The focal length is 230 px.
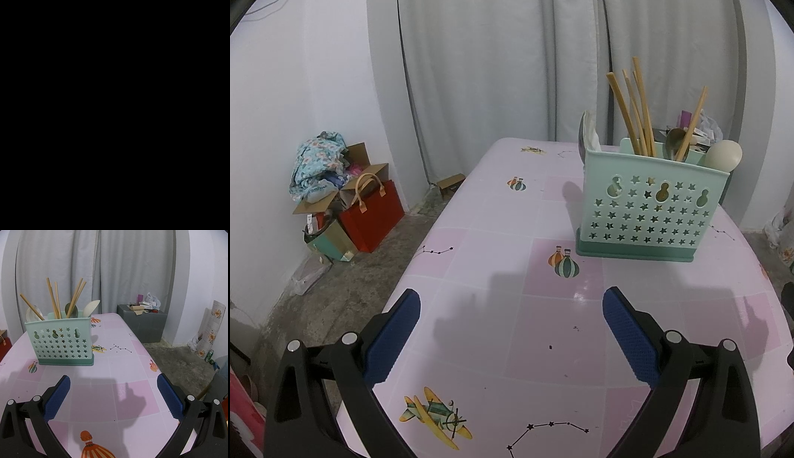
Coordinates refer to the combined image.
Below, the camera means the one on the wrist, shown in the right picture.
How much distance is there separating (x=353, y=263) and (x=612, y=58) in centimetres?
164.5

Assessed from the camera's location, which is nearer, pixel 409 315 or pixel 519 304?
pixel 409 315

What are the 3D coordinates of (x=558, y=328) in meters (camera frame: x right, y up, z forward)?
(0.048, -0.103, 0.218)

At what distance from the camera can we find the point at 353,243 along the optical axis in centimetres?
100.6

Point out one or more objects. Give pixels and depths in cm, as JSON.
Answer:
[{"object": "mint-green utensil caddy", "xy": [649, 210], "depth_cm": 23.1}, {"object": "pink table", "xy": [481, 319], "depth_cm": 23.3}]

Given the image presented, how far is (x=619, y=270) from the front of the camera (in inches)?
10.55

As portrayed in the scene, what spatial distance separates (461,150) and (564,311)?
45.67 inches

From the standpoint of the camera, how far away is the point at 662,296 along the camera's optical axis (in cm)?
22.8

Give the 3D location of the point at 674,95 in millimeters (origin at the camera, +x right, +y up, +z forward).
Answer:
(949, 776, 914)

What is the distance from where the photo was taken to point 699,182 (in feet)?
0.619

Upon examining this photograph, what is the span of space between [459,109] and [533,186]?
87.0 centimetres

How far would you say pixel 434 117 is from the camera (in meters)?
1.164

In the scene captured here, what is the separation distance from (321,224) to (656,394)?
128.0 centimetres

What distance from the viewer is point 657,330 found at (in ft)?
0.211

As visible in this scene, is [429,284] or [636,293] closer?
[636,293]

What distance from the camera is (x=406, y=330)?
8.4 centimetres

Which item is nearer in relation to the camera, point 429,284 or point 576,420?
point 576,420

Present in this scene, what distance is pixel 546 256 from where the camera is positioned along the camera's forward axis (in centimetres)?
29.9
